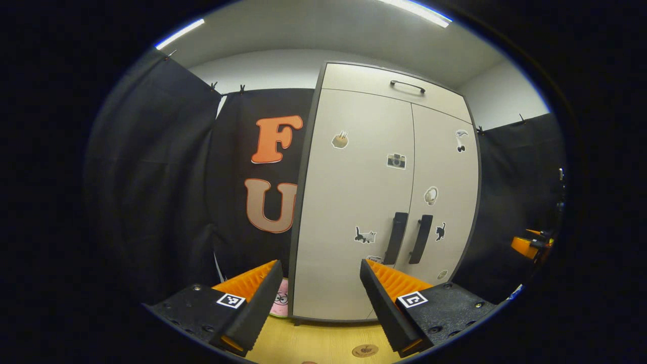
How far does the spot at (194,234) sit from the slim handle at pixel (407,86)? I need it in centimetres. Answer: Straight line: 124.6 cm.
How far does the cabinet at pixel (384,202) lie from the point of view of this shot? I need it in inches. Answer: The cabinet at pixel (384,202) sits about 15.7 in away.
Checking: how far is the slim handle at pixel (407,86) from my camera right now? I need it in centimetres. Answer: Estimated at 41.1 cm.
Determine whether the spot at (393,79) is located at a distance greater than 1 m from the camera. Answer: nope
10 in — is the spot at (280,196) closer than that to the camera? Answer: nope
